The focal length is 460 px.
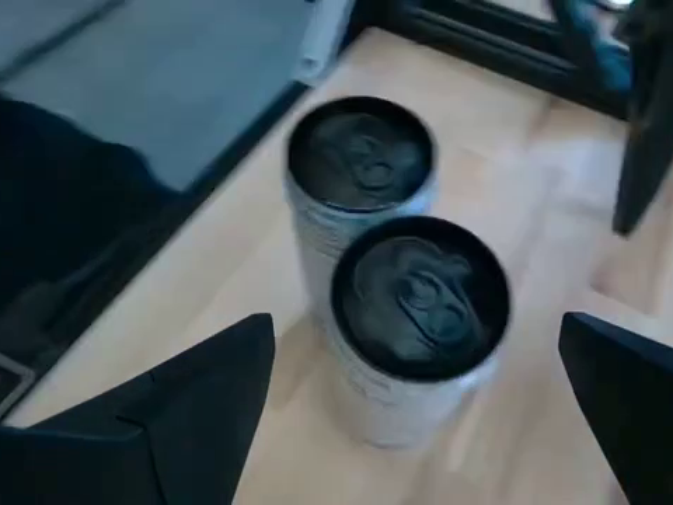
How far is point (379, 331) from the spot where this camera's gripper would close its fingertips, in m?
0.026

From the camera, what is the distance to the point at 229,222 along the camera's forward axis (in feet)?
1.105

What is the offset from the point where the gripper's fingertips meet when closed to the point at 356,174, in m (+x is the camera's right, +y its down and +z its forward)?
(-0.014, -0.046, 0.053)

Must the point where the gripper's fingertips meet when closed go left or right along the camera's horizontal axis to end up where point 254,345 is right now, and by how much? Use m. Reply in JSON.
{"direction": "left", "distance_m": 0.038}

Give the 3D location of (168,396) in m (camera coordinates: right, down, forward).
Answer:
(-0.024, 0.021, 0.068)

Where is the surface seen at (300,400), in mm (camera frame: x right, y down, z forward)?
(-20, 87, 271)

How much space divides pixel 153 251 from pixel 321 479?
0.613 feet

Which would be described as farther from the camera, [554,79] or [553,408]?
[554,79]

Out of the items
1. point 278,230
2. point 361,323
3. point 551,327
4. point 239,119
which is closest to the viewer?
point 361,323

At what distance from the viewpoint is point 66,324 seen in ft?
0.949

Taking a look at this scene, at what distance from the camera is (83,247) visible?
1.131 feet

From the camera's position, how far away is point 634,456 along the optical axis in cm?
7.6

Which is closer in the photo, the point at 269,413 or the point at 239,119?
the point at 269,413

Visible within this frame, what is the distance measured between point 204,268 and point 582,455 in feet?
0.864

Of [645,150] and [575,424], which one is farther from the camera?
[575,424]

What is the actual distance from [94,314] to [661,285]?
1.257 feet

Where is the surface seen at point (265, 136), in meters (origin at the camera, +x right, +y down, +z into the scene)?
(-0.057, -0.095, 0.380)

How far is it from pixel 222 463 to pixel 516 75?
0.429 meters

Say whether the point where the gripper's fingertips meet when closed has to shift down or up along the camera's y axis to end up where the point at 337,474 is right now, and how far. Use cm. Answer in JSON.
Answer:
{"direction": "down", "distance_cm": 10.3}

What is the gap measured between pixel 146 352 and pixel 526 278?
253 millimetres

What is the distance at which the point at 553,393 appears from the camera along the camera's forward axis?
267 millimetres

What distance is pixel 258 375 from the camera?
0.097 meters

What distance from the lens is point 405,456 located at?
25.2cm

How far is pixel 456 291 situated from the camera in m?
0.137

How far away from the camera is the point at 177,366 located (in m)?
0.079

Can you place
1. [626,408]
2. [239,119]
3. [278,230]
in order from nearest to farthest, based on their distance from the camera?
[626,408] → [278,230] → [239,119]

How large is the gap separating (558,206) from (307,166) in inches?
10.02
